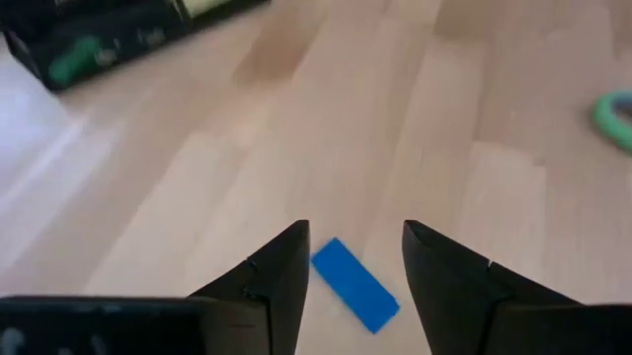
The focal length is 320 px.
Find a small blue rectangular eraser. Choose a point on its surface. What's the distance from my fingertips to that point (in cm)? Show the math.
Where the fingertips would meet: at (348, 236), depth ≈ 11.0 cm
Small blue rectangular eraser: at (355, 284), depth ≈ 16.9 cm
Forward = object depth − fingertip depth = 16.9 − 11.0 = 5.9 cm
Right of the fingertips ≈ 0.9 cm
Down from the fingertips ≈ 3.6 cm
Distance = √(forward² + right² + down²) = √(5.9² + 0.9² + 3.6²) = 7.0 cm
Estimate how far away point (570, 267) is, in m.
0.175
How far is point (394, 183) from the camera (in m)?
0.205
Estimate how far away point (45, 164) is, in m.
0.218
